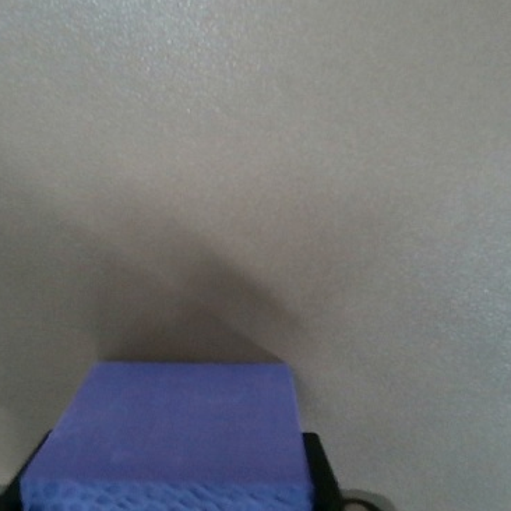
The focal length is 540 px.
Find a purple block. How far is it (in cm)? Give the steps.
Pixel: (165, 489)
Opposite edges: (23, 481), (309, 481)
Span in the image = 309 - 23 = 286 px
Real span ~ 6.1 cm
Depth = focal length * real span / span in the image = 540 * 6.1 / 286 = 11.5 cm
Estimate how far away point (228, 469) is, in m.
0.119
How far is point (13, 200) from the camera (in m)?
0.161
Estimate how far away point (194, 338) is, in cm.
16.8
